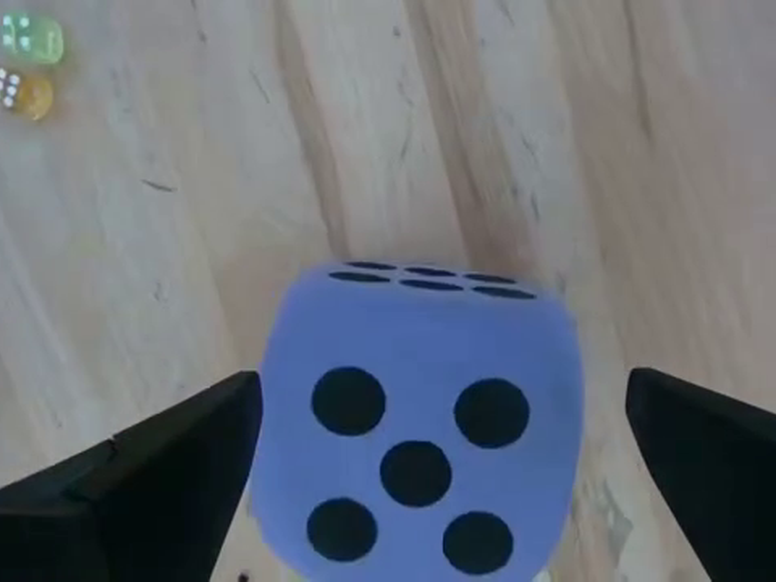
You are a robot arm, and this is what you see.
Question: What vertical offset, in the gripper frame, lies between the green die seen at <33, 37> and the gripper's approach axis?
(A) 3in down (B) 3in up
Answer: (B) 3in up

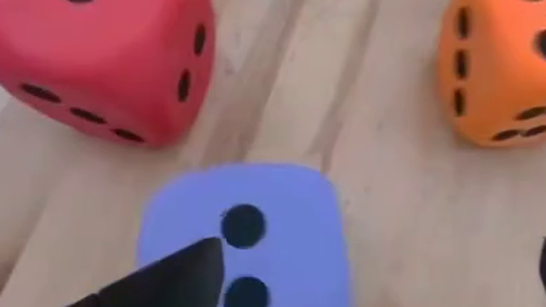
Question: What vertical offset, in the gripper frame, lies between the red die seen at <96, 13> and the gripper's approach axis?
(A) 2in up (B) 2in down
Answer: (A) 2in up

